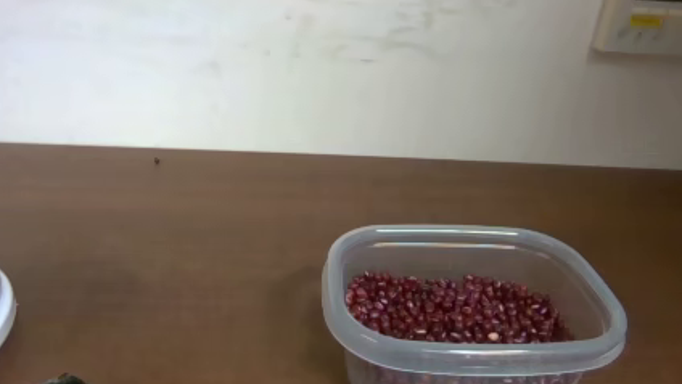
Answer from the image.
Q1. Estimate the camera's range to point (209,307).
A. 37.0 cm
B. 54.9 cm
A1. A

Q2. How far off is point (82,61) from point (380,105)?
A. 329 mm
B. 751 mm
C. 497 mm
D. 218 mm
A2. A

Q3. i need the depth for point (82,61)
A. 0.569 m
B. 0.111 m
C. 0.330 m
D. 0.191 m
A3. A

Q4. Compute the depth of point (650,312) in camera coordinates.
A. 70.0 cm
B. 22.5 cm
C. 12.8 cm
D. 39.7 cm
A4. D

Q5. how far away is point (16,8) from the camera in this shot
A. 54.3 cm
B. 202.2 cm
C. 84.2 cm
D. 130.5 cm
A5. A

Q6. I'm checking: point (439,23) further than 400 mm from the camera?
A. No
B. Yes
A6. B

